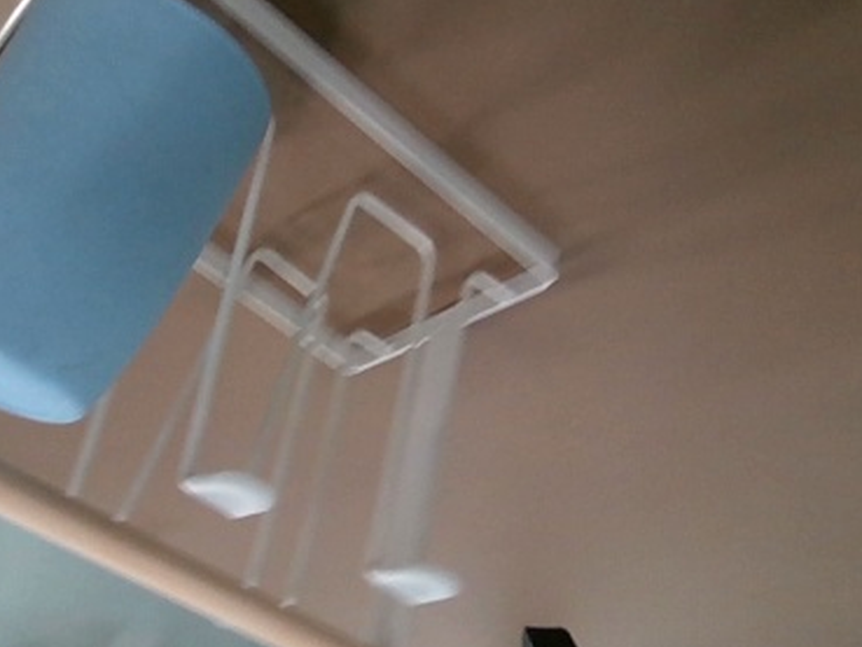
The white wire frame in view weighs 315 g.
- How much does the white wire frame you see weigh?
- 315 g
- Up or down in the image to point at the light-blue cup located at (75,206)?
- Up
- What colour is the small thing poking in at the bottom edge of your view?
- It is black.
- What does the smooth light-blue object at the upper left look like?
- A cup
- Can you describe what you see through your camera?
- A blurry, tilted view shows a light-blue cup by a white wire rack on a brown surface, with a pale wooden-looking bar at the lower left.
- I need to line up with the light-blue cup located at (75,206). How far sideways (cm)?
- Left by 4.8 cm
